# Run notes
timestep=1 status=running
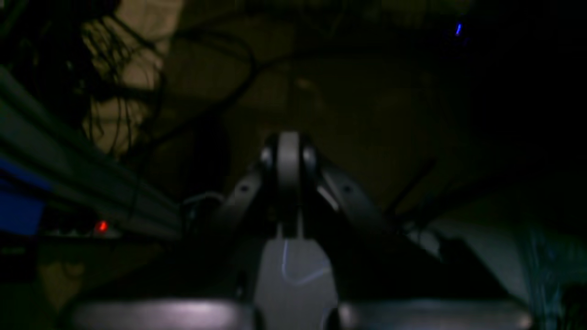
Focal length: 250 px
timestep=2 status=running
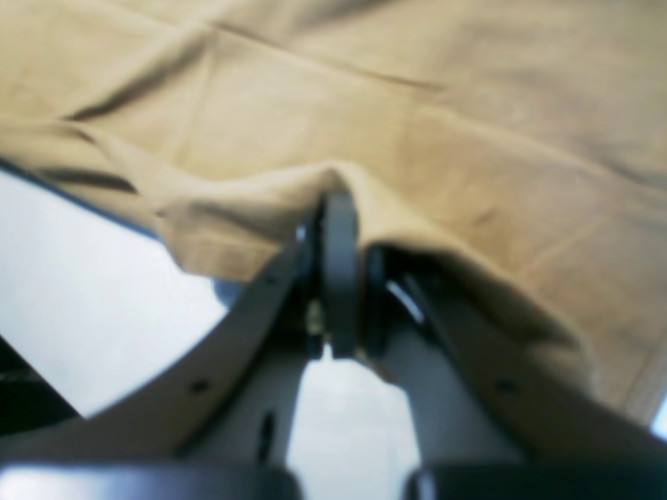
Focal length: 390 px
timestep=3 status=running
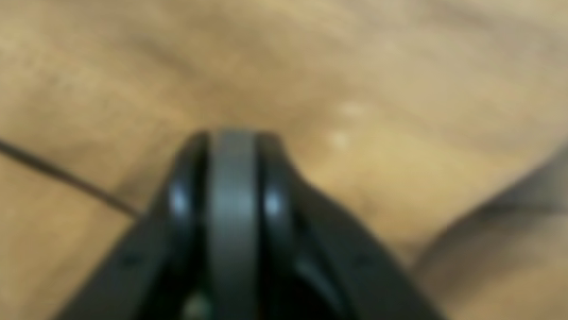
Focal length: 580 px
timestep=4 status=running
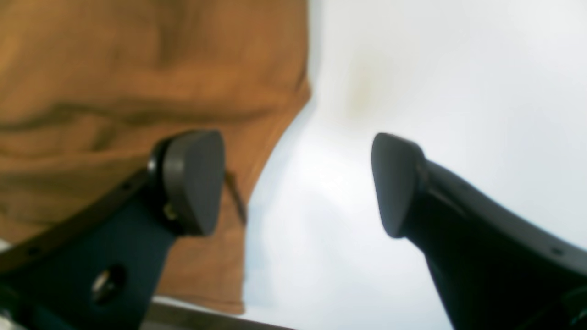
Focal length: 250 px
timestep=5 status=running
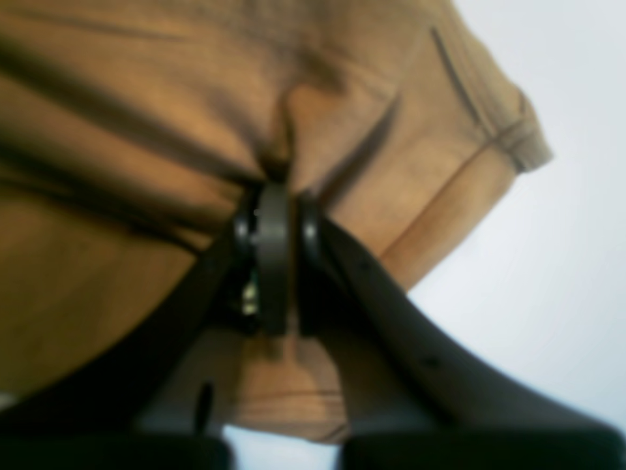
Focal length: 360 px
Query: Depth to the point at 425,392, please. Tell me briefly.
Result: 5.3 cm, roughly.
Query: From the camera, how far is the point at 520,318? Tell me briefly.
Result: That's 17.8 cm.
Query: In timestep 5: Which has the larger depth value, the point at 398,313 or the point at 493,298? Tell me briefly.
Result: I'd go with the point at 493,298.
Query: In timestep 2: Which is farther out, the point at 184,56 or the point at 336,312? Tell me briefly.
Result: The point at 184,56 lies farther out.
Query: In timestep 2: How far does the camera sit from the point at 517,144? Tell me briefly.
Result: Roughly 16.1 cm.
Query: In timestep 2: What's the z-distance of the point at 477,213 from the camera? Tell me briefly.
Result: About 15.7 cm from the camera.
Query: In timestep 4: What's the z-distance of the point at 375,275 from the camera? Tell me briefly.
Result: Close to 23.0 cm.
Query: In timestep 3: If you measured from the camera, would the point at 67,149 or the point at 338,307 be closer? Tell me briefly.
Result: That would be the point at 338,307.
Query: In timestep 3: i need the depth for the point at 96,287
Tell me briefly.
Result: It's about 7.6 cm away.
